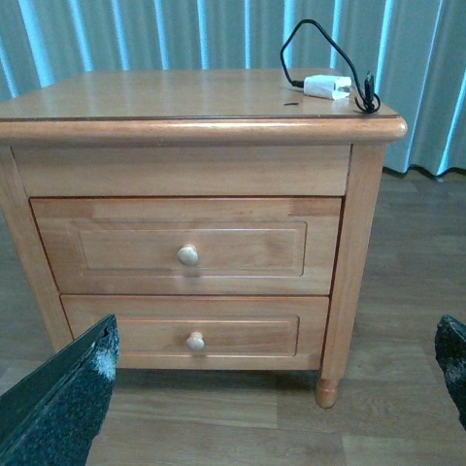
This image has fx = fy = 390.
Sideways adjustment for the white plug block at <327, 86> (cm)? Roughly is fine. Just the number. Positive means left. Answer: -10
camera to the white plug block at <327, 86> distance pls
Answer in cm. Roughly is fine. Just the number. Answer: 47
